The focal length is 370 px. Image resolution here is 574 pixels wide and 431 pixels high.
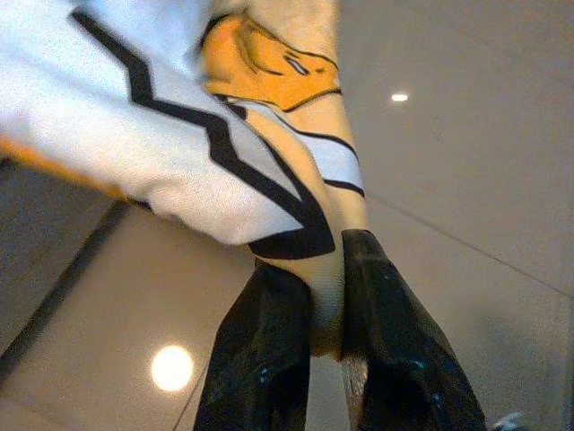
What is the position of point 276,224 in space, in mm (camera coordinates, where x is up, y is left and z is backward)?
(-1, 2, -64)

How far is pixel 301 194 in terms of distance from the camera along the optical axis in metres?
0.067

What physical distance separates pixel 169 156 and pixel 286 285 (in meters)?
0.031

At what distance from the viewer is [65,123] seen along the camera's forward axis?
0.225 ft

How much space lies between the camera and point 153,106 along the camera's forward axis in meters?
0.071

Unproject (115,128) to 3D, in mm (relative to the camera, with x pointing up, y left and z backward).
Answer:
(16, 32, -67)

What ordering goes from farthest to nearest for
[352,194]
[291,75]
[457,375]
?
[291,75] > [352,194] > [457,375]

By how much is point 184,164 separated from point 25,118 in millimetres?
34

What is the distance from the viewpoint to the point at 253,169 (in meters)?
0.066

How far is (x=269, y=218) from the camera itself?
6.3 cm

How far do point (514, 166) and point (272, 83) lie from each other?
0.905 metres

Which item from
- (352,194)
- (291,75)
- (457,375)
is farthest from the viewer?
(291,75)

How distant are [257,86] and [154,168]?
3.47 inches

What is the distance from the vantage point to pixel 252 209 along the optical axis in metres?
0.063

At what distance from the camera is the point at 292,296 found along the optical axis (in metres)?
0.065

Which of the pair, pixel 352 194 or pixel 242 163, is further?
pixel 352 194

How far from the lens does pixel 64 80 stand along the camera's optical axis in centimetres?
7.3

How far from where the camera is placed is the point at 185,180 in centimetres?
6.3

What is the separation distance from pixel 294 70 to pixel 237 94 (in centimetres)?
2.7

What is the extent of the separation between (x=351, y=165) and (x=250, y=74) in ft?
0.188

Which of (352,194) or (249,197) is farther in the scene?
(352,194)

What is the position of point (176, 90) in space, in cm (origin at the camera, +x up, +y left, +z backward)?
(2.6, 2.3, -7.6)

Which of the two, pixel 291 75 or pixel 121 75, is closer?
pixel 121 75
